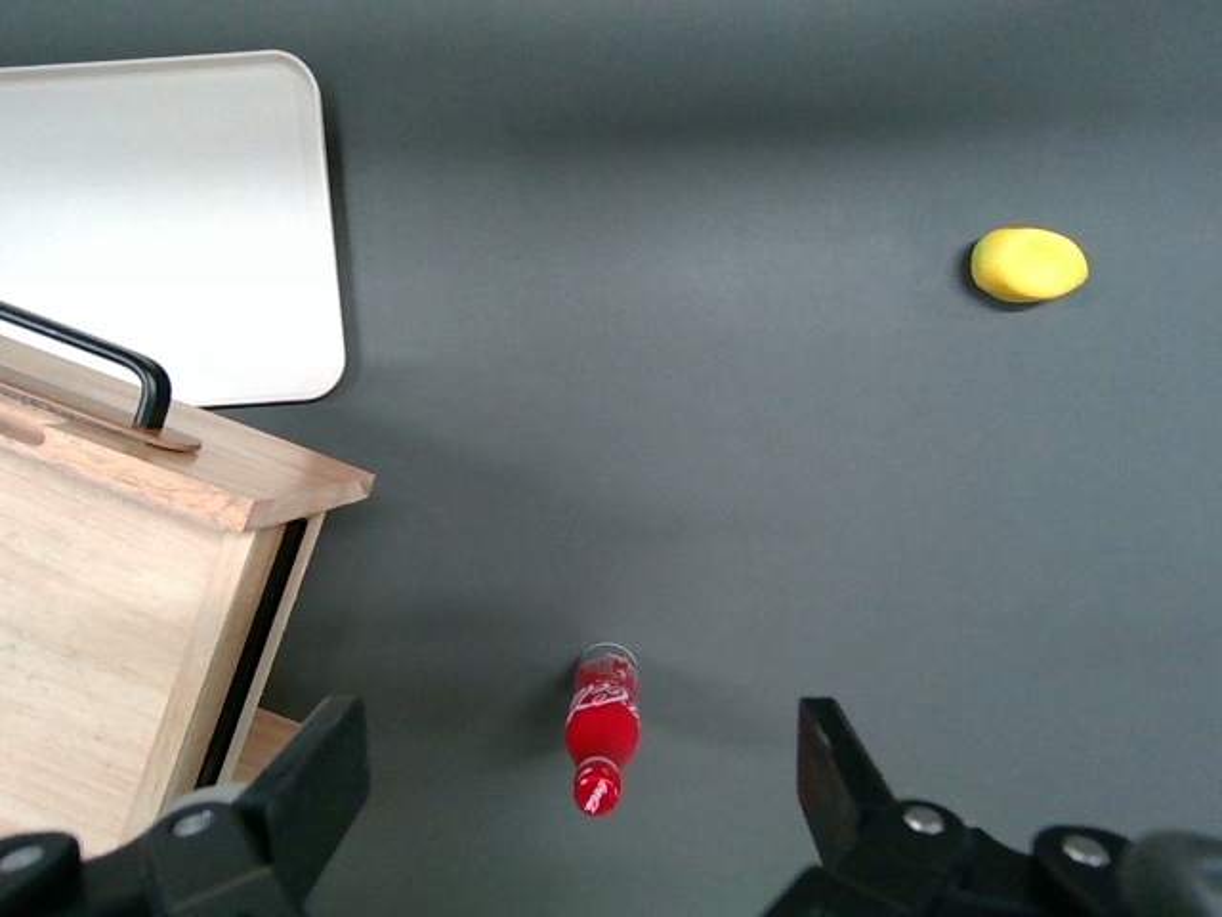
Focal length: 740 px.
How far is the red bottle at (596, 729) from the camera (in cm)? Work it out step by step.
Physical size: about 5.2 cm
Endpoints: (564, 729), (640, 729)
Apparent size = 640 - 564 = 76 px
Depth = focal length * physical size / apparent size = 740 * 5.2 / 76 = 50.6 cm
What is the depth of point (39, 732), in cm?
38.1
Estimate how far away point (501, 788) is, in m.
0.637
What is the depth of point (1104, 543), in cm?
61.8
